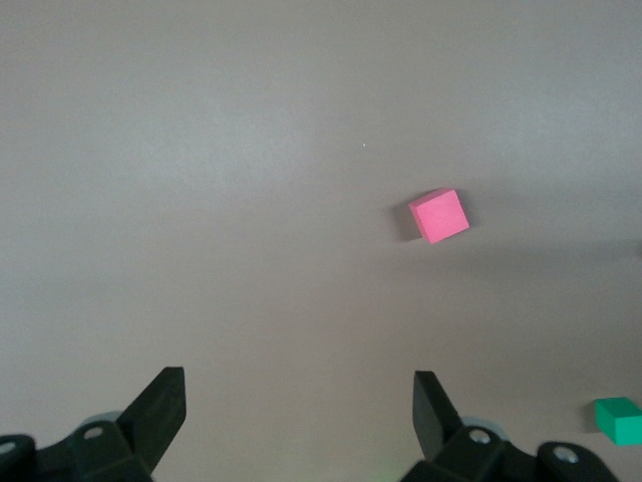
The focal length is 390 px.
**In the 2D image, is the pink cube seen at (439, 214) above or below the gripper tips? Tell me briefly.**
The pink cube seen at (439, 214) appears above the gripper tips in the 2D image.

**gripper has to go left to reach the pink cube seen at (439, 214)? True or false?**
false

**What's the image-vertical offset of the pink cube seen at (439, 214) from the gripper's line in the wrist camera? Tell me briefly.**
Approximately 7.2 cm up.

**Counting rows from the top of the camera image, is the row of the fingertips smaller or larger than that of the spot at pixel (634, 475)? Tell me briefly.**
The row number is smaller for the fingertips.

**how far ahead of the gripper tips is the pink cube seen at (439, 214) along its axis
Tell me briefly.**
Approx. 39.2 cm.

